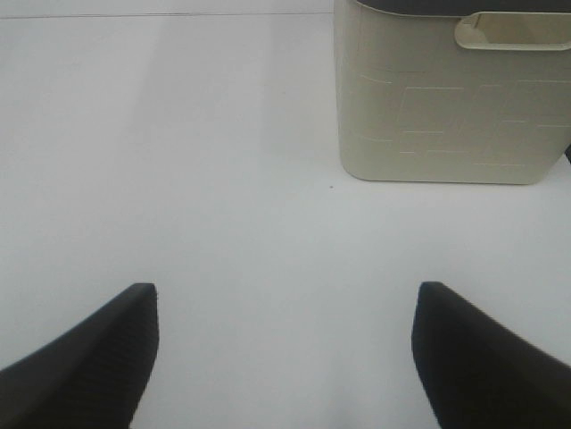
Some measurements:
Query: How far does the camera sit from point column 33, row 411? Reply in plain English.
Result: Approximately 6.3 centimetres.
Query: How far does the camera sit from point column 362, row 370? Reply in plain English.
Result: Approximately 33.7 centimetres.
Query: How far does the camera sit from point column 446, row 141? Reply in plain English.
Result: Approximately 41.1 centimetres.
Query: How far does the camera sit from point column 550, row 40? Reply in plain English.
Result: Approximately 34.2 centimetres.
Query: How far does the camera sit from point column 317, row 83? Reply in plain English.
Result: Approximately 56.8 centimetres.
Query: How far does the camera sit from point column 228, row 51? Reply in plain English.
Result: Approximately 61.7 centimetres.
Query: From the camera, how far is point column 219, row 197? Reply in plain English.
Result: I'd estimate 44.5 centimetres.
